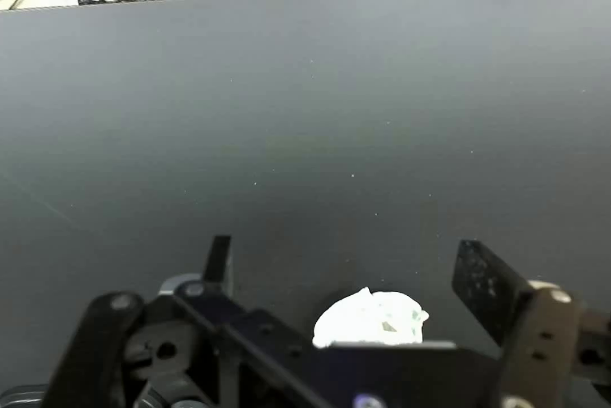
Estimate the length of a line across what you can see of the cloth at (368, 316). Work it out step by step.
Actual size ≈ 13.2 cm
Endpoints: (318, 318), (428, 314)
Apparent size = √((428 - 318)² + (318 - 314)²) = 110 px
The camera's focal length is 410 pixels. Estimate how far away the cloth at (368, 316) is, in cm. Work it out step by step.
Distance from the camera = focal length · actual size / apparent size = 410 · 13.2 / 110 = 49.2 cm
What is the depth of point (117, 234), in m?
0.541
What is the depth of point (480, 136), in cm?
49.6
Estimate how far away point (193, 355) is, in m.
0.116
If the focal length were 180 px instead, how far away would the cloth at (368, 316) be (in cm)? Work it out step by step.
Distance from the camera = focal length · actual size / apparent size = 180 · 13.2 / 110 = 21.6 cm
